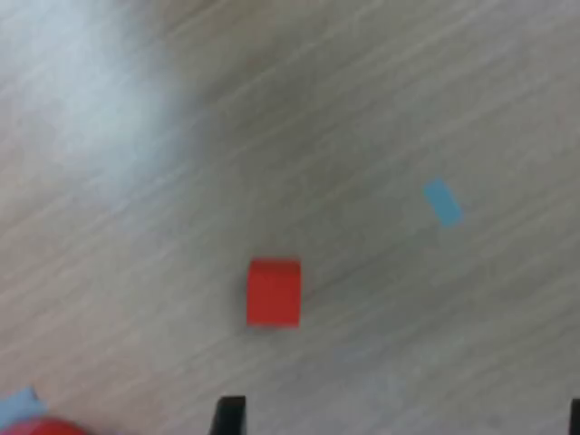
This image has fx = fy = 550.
To fit around the small red cube at (275, 281), the fingers should spread 0.025 meters.
